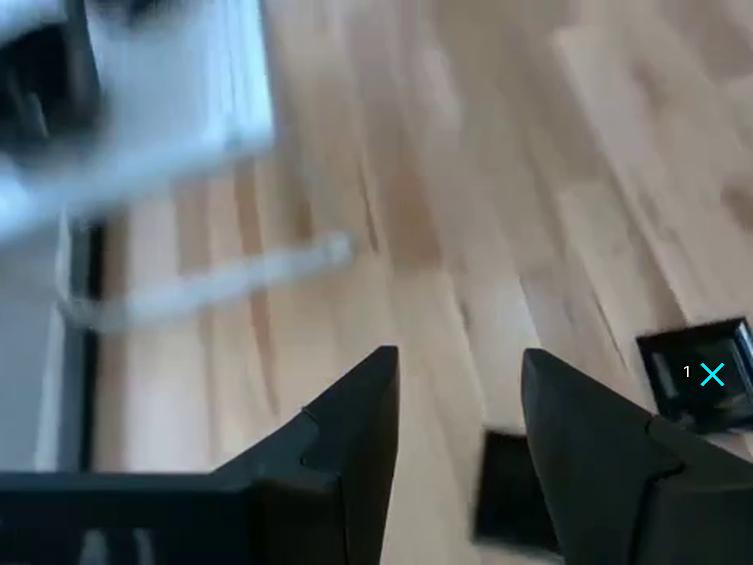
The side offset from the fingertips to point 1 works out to 6.0 inches to the right.
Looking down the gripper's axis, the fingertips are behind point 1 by 6.1 inches.
